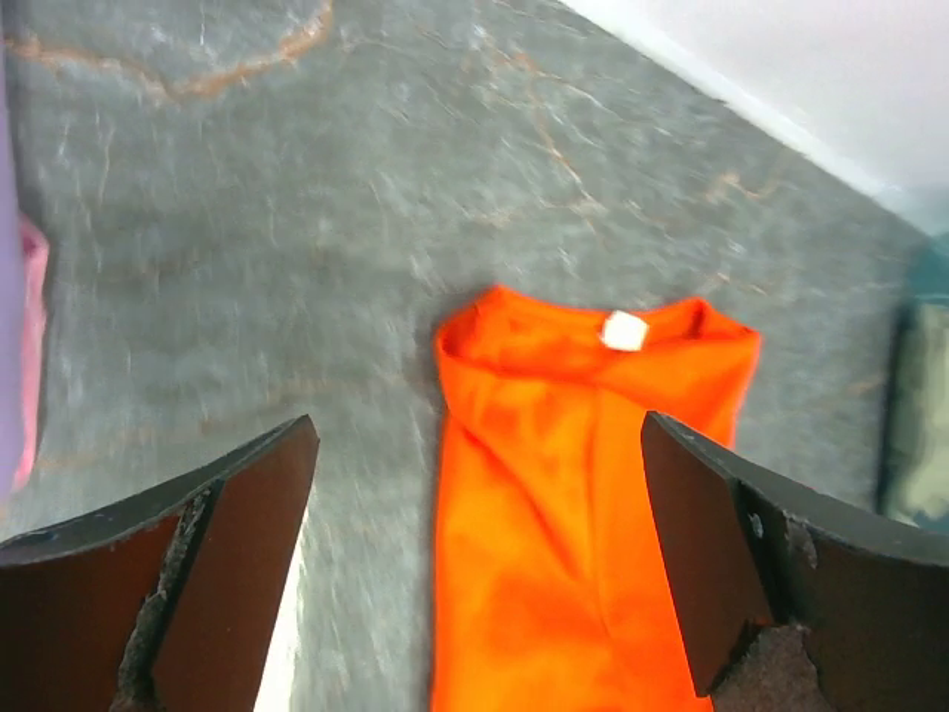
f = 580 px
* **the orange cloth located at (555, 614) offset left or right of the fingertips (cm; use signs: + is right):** 3.6
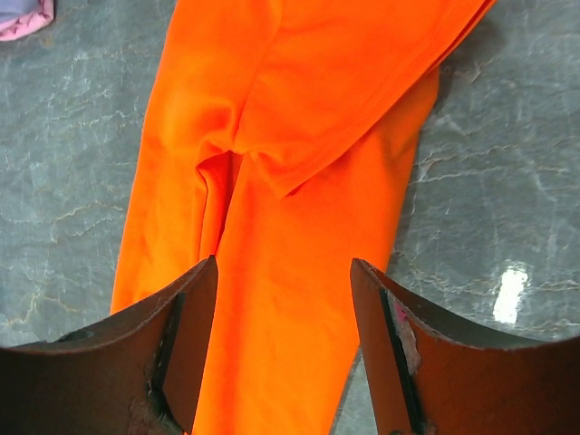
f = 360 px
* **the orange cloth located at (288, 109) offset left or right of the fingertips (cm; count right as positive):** 0.3
